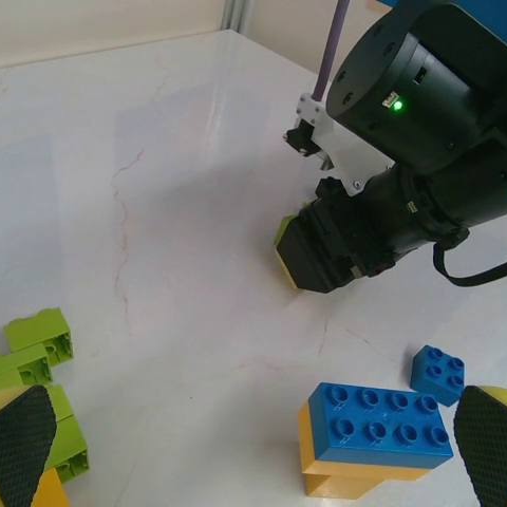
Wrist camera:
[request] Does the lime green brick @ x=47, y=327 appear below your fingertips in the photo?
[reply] no
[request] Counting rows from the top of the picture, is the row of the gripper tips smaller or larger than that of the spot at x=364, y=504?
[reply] smaller
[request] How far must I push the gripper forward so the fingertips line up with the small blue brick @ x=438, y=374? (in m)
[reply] 0.16 m
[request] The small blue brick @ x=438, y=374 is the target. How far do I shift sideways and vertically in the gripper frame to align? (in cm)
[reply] right 13 cm, down 13 cm
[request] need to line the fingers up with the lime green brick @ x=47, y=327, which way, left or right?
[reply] left
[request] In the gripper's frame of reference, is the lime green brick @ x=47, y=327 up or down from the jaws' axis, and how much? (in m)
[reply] down 0.07 m
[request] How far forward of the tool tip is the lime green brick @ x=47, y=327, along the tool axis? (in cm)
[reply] 13 cm
